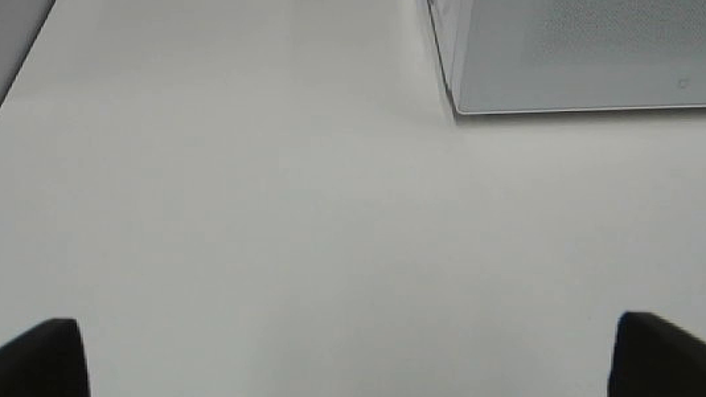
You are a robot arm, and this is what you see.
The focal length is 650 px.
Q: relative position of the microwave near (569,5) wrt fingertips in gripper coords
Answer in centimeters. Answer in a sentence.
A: From the current fingertip position, the microwave near (569,5) is reached by moving 15.0 centimeters right, 3.4 centimeters up and 34.8 centimeters forward.
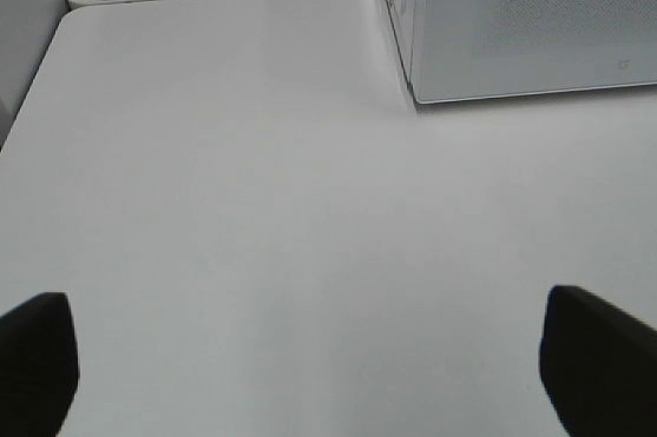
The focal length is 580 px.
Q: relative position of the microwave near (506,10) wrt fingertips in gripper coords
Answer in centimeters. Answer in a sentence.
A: From the current fingertip position, the microwave near (506,10) is reached by moving 15.2 centimeters right, 3.6 centimeters up and 34.8 centimeters forward.
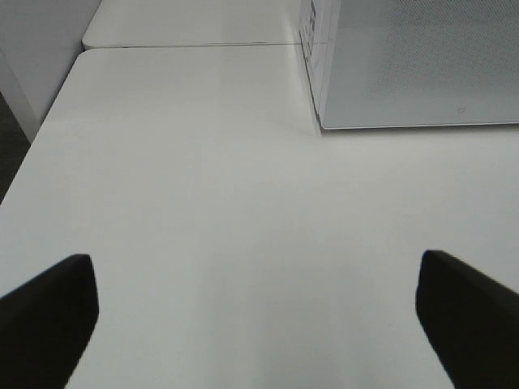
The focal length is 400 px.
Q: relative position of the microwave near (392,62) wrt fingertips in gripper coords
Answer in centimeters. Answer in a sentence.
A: From the current fingertip position, the microwave near (392,62) is reached by moving 15.0 centimeters right, 3.4 centimeters up and 34.8 centimeters forward.
